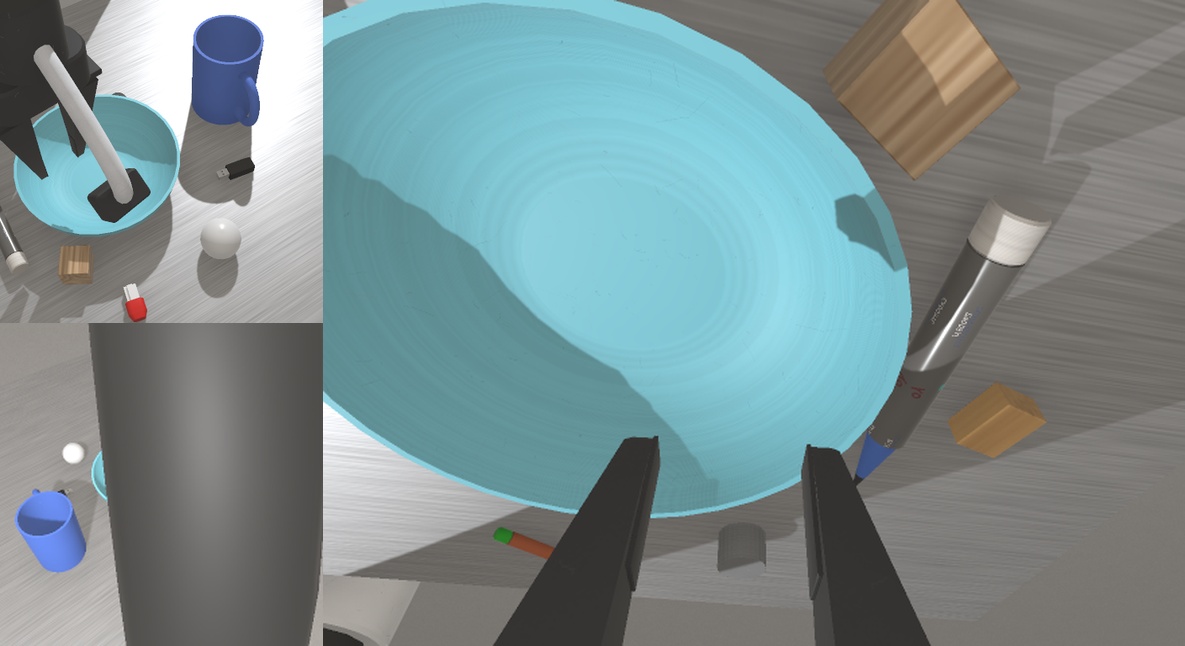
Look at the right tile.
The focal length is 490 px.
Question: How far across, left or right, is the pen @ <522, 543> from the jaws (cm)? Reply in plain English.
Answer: Maybe 12.8 cm left.

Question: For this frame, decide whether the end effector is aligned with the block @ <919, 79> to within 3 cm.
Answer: No.

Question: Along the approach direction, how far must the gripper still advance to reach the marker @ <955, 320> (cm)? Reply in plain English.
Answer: About 6.0 cm.

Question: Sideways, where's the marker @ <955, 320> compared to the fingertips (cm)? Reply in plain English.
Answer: It comes to 7.0 cm right.

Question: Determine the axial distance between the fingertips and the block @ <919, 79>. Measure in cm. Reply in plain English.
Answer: Roughly 4.6 cm.

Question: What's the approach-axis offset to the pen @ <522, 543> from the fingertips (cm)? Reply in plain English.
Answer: 7.1 cm forward.

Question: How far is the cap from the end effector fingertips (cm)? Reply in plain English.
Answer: 18.0 cm in a straight line.

